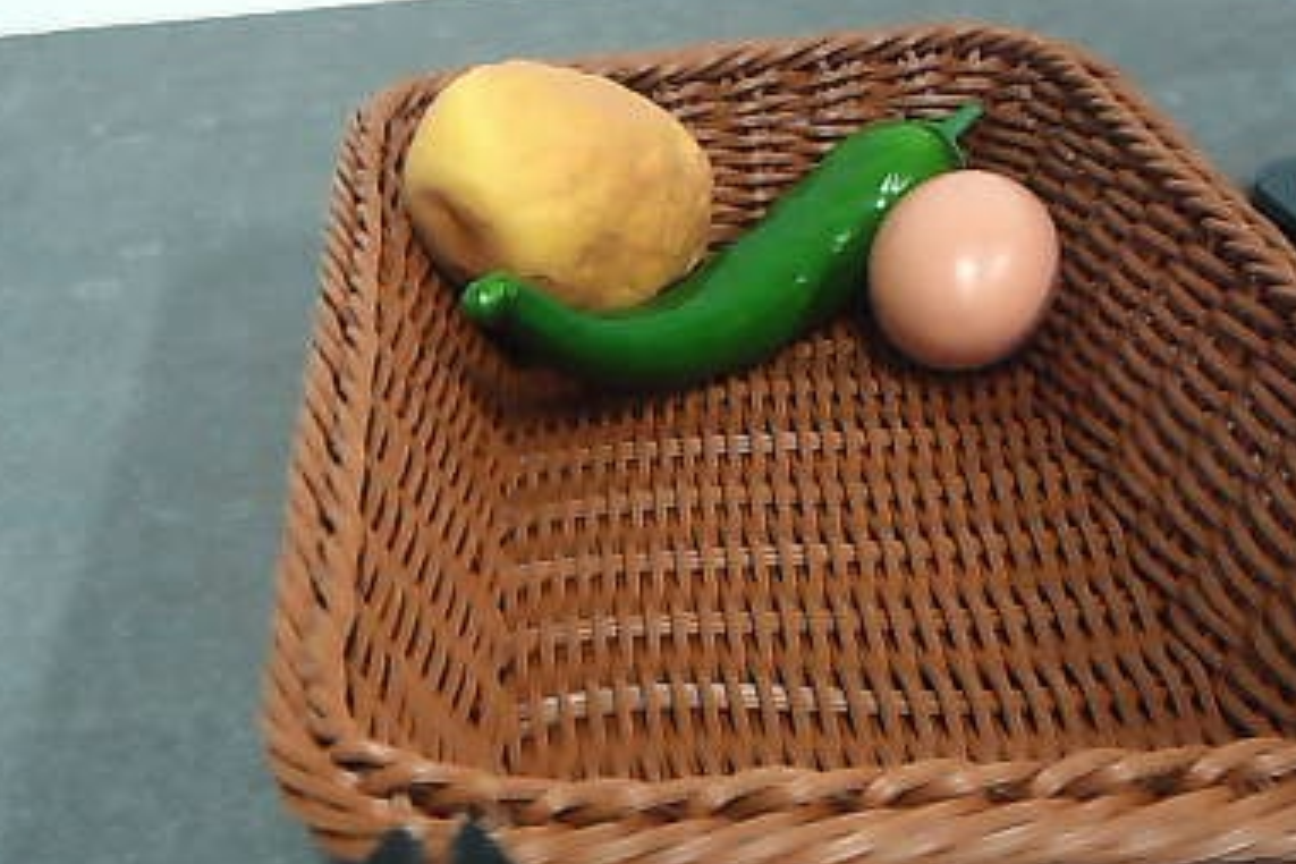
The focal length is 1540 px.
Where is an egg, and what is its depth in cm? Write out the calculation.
Location: (967, 253)
Edges: (962, 171), (962, 369)
Apparent size = 369 - 171 = 198 px
Actual size ≈ 4.7 cm
Depth = focal length · actual size / apparent size = 1540 · 4.7 / 198 = 36.6 cm
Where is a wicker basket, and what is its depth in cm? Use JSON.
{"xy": [838, 651], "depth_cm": 30.2}
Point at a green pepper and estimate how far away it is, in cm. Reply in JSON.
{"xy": [794, 270], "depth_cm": 37.7}
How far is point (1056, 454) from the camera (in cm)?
34.9
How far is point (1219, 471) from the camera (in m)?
0.298
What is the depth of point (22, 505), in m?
0.385
